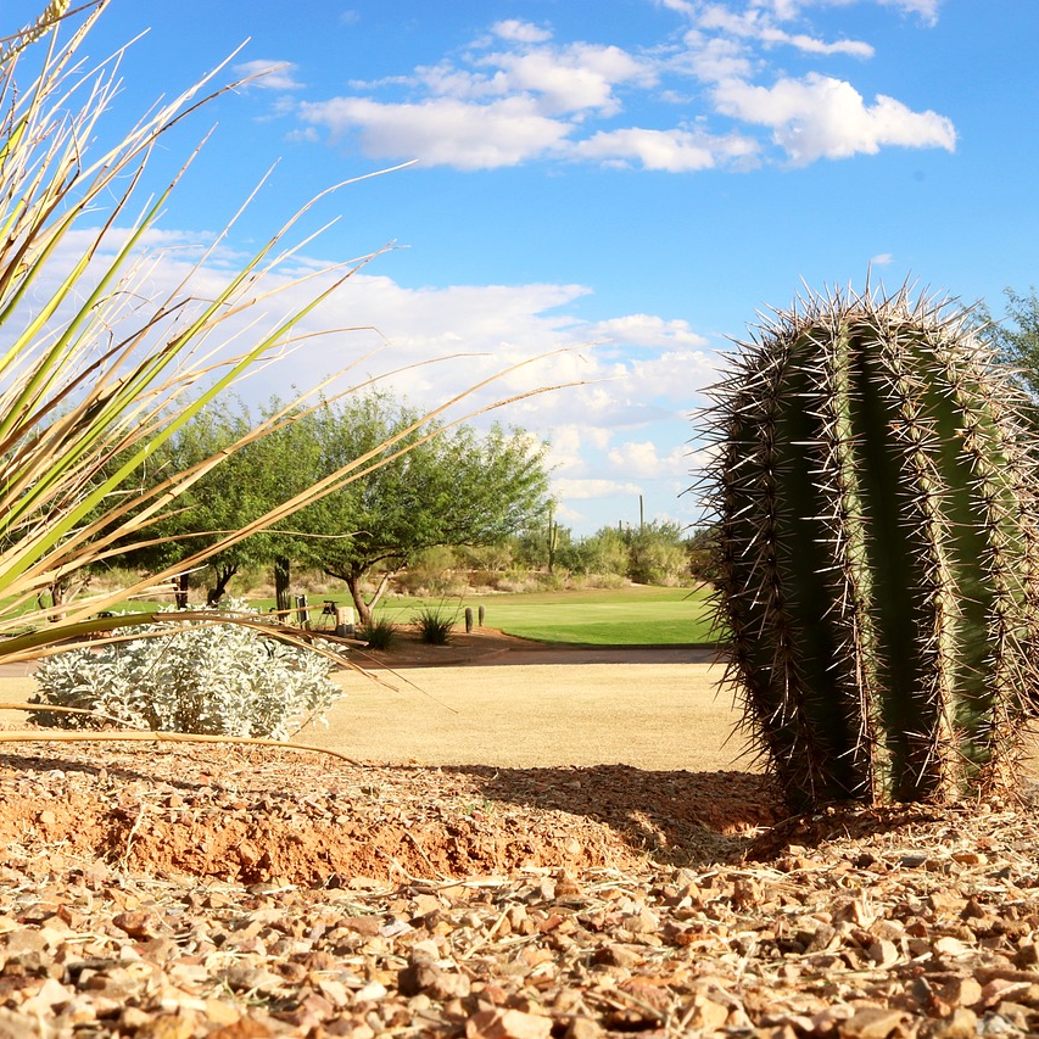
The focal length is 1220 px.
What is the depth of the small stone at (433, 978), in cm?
199.7
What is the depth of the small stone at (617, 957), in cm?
218.9
